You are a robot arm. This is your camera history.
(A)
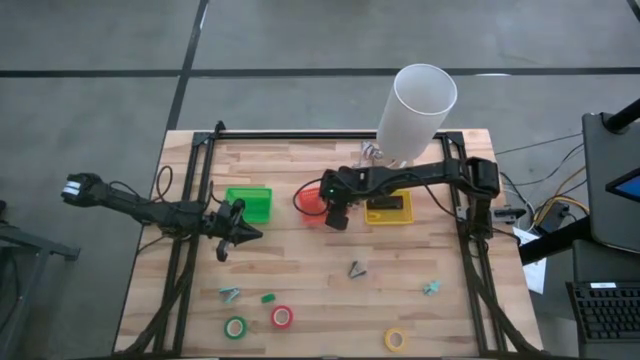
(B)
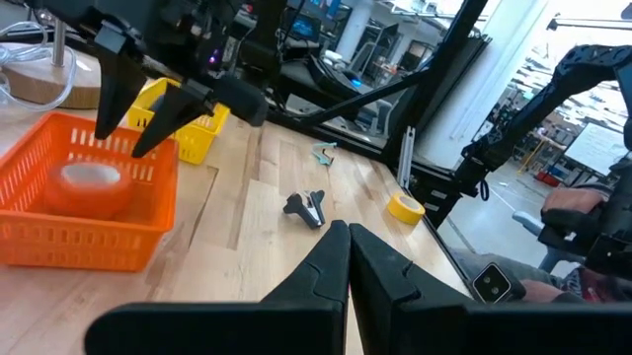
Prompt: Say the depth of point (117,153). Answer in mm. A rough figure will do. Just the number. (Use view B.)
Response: 319

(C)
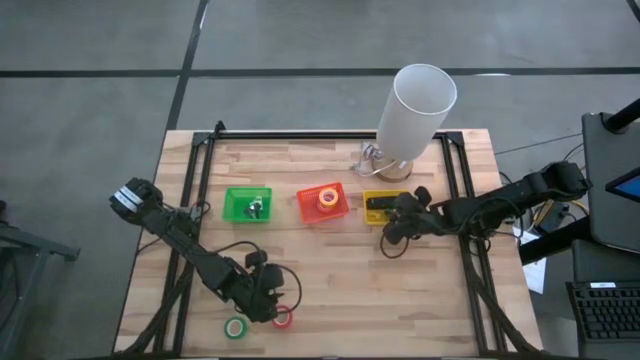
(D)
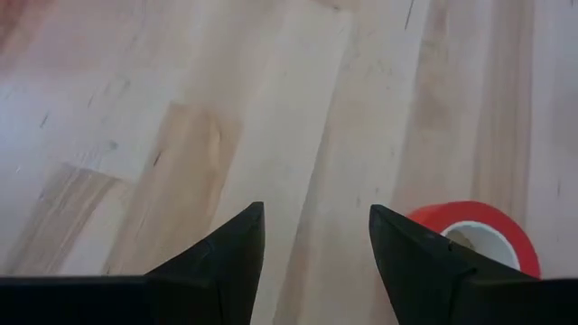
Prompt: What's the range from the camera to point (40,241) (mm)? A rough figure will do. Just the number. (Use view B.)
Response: 204

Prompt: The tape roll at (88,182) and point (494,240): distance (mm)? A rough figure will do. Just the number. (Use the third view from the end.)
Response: 3060

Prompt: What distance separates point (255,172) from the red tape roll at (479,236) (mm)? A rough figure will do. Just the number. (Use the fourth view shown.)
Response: 118

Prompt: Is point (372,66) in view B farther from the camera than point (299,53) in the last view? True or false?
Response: True.

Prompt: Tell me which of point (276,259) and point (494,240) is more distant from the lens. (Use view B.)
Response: point (494,240)

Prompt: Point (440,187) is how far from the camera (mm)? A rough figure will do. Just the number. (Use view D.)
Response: 169

